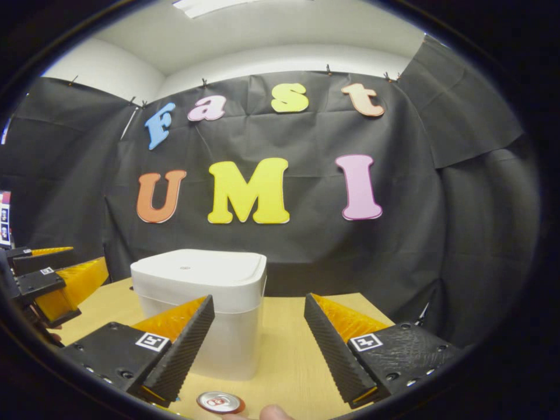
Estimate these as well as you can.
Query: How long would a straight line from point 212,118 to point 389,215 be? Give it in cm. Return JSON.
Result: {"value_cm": 99.0}
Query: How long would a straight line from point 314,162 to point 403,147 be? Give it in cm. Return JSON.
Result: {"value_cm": 43.8}
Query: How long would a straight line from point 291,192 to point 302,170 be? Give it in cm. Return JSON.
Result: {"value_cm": 11.8}
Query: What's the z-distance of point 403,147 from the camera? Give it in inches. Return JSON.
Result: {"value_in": 25.8}
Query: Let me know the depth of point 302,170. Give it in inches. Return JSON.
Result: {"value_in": 29.0}
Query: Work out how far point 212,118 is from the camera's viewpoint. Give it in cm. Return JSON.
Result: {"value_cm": 83.0}
